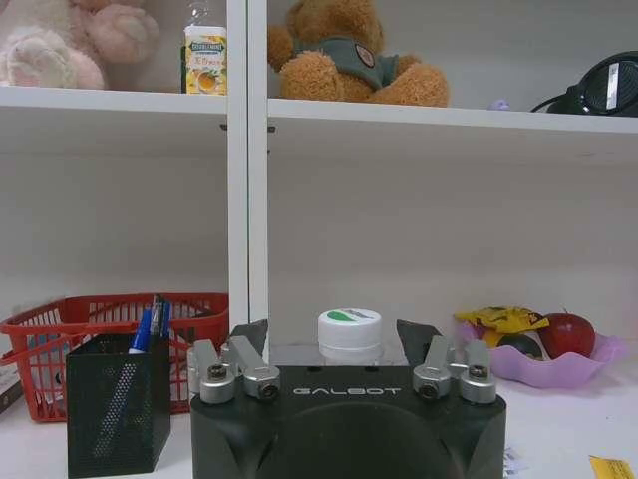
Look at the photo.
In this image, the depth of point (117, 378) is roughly 29.7 cm.
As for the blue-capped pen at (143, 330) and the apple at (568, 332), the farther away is the apple.
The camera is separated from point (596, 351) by 48.8 cm.
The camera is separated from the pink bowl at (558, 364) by 43.0 cm.
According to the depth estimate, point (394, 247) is 56.5 cm from the camera.
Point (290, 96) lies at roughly 34.9 cm from the camera.
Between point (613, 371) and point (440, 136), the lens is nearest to point (440, 136).
